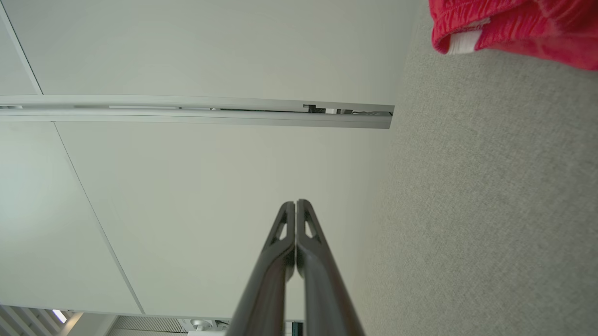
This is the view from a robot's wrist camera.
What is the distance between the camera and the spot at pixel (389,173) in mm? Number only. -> 373
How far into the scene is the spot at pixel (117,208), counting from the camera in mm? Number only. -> 726
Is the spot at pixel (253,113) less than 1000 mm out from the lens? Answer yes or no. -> yes
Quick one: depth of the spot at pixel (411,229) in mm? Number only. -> 279
